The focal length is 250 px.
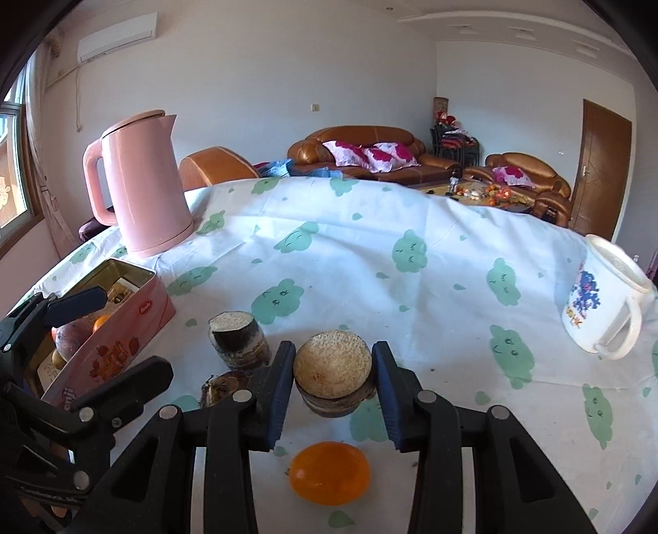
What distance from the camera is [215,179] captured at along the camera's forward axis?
1.11 metres

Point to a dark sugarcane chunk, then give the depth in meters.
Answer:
(333, 366), 0.106 meters

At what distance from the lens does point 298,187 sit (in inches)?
14.50

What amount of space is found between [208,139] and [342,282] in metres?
2.46

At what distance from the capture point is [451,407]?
0.226ft

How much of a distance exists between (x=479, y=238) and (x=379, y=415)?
24.3cm

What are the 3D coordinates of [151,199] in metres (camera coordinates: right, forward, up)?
(-0.278, 0.300, 0.128)

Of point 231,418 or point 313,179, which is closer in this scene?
point 231,418

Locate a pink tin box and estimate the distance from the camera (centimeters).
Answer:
(119, 325), 15.8 centimeters

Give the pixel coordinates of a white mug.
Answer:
[605, 308]

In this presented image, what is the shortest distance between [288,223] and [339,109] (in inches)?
117.55

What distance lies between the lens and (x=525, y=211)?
1.50 m

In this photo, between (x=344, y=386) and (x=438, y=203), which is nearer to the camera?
(x=344, y=386)

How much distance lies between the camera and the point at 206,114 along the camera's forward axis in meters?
1.77

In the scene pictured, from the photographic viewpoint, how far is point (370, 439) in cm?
13.0

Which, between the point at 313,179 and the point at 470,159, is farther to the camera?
the point at 470,159

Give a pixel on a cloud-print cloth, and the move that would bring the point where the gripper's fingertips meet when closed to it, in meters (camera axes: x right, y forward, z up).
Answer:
[370, 255], offset (0.044, 0.161, 0.069)

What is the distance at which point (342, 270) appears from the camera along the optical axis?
0.27 meters

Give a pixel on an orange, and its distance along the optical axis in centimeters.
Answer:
(329, 473), 9.3 centimeters

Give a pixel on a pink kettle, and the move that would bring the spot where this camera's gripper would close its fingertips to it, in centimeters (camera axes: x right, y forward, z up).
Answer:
[144,185], offset (-28.4, 15.4, 18.4)

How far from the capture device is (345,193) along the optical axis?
0.34 m

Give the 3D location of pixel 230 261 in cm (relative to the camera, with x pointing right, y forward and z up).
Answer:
(-12.7, 29.9, 2.7)

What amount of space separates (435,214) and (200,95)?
8.309 feet
